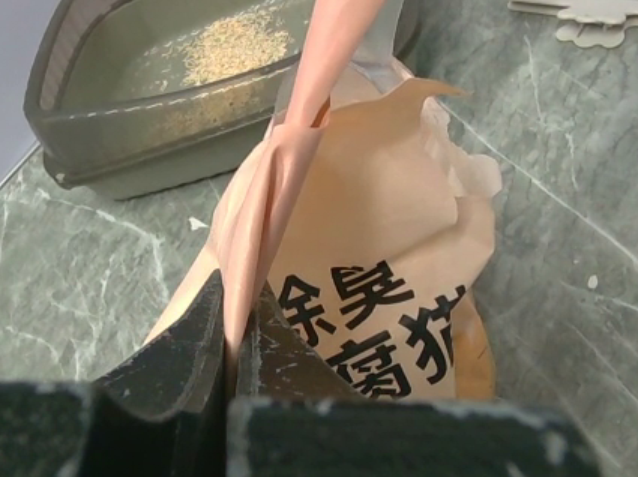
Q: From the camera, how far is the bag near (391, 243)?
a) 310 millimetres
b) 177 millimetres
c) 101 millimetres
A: b) 177 millimetres
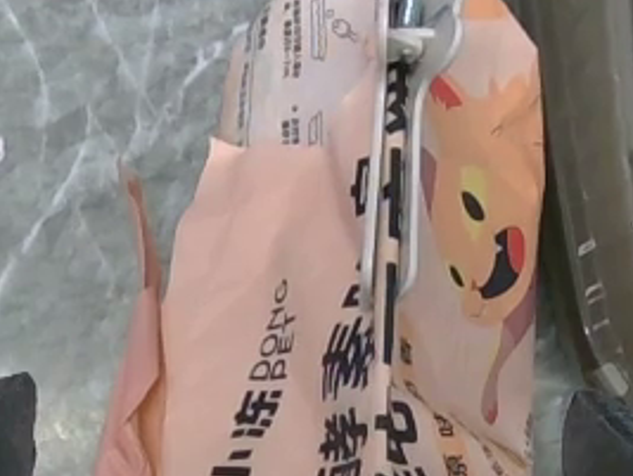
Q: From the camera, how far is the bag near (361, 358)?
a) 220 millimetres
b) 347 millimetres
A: a) 220 millimetres
